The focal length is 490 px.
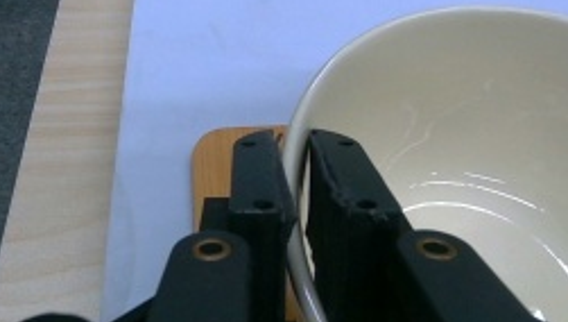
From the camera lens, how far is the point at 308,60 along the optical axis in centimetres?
21.2

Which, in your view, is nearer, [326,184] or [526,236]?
[326,184]

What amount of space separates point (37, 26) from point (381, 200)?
1.26 metres

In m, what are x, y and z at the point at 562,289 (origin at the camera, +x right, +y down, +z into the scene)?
(0.080, 0.037, 0.148)

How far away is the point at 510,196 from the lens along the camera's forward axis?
16.1 centimetres

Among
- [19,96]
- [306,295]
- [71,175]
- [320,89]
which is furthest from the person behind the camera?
[19,96]

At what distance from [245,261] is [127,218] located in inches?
4.13

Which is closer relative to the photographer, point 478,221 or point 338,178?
point 338,178

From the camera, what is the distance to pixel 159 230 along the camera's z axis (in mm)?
159

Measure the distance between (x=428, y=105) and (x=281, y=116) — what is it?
0.07 m

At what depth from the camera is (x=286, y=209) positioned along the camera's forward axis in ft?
0.26

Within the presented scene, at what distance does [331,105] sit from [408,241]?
0.171 ft

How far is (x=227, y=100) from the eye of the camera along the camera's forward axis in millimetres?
194

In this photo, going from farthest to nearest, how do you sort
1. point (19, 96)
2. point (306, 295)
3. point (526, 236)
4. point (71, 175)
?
point (19, 96), point (71, 175), point (526, 236), point (306, 295)

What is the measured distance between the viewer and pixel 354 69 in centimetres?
11.5

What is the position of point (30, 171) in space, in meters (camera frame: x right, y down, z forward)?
(-0.100, 0.004, 0.187)

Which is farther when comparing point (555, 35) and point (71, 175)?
point (71, 175)

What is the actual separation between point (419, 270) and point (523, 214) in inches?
4.43

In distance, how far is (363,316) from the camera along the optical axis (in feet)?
0.26

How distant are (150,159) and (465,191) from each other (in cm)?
10.8

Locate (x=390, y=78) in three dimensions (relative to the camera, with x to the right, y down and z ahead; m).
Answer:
(0.027, -0.021, 0.125)

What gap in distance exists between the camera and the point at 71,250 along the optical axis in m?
0.17

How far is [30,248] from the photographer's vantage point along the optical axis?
169 millimetres
